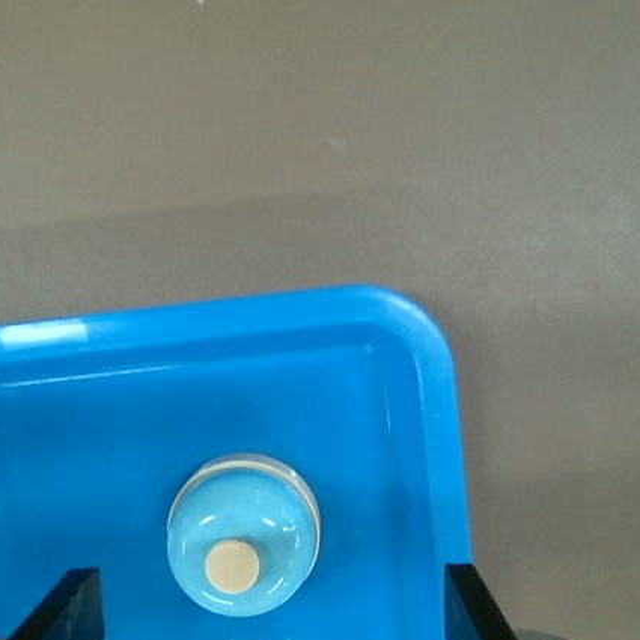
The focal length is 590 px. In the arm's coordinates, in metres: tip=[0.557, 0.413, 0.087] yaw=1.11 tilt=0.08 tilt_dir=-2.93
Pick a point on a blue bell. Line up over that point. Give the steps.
Blue bell: pixel (241, 536)
Spot straight below the gripper: (288, 510)
Error right in the image ≈ -0.017 m
Error up in the image ≈ -0.008 m
Image right, in the arm's axes = (cos(yaw), sin(yaw)) = (cos(1.11), sin(1.11)) = (0.445, 0.896)
Image up, in the arm's axes = (-sin(yaw), cos(yaw)) = (-0.896, 0.445)
Move = error right × image right + error up × image up = -0.017 × (0.445, 0.896) + (-0.008) × (-0.896, 0.445) = (0.000, -0.019) m
Goal = tip + move = (0.557, 0.413) + (0.000, -0.019) = (0.557, 0.394) m
Distance to move = √(0.000² + (-0.019)²) = 0.019 m
Lined up to begin with (within 0.02 m)? 0.019 < 0.02, so yes
